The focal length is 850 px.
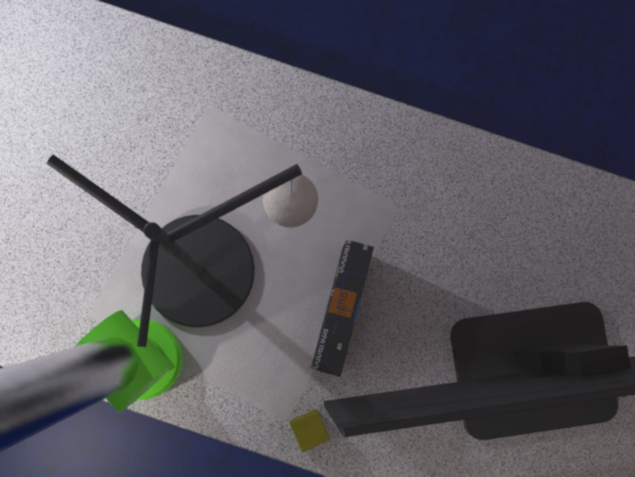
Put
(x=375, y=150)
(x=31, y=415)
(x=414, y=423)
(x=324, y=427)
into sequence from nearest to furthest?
(x=31, y=415), (x=414, y=423), (x=324, y=427), (x=375, y=150)

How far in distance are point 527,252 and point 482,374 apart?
0.613ft

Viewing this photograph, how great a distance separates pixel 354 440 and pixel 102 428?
2.599 feet

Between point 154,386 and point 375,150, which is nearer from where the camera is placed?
point 154,386

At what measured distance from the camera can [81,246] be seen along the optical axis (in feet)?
3.918

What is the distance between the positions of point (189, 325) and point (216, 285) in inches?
2.61

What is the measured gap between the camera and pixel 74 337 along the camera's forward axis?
1.178 metres

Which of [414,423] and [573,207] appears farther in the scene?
[573,207]

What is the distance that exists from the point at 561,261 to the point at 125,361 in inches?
25.15

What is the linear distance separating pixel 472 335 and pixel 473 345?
1.3cm

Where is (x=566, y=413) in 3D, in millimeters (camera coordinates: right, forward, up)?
(347, 1180, -243)

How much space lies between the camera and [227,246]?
1188mm

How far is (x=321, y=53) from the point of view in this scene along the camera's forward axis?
189.7 centimetres

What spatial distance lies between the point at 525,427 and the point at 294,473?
0.729 m

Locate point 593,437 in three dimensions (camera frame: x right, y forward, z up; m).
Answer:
(0.387, 1.187, -0.279)

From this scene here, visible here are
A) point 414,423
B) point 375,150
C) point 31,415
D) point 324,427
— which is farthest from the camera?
point 375,150

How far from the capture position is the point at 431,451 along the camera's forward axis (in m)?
1.176

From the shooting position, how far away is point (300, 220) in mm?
938

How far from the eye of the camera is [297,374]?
118.2cm

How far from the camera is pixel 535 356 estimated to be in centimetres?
108.1

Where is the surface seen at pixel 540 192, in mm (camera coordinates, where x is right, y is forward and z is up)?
(325, 1229, 66)

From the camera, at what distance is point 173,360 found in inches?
45.04
